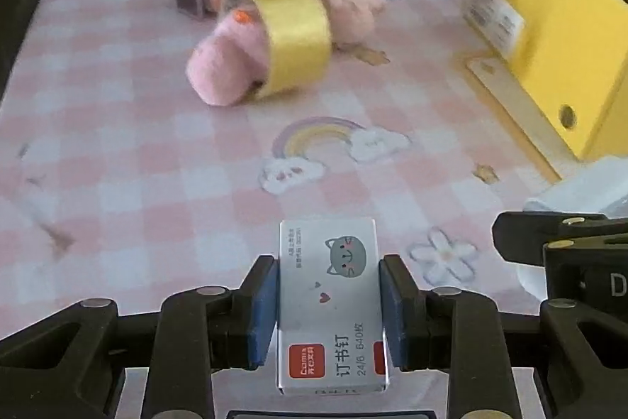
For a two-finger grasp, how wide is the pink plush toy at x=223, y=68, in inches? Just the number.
1.8
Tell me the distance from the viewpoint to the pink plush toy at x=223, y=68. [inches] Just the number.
13.7
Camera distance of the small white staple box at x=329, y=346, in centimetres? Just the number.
12.5
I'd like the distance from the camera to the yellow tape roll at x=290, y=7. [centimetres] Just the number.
33.0
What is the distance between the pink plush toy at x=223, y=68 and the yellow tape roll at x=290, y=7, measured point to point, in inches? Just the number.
2.4
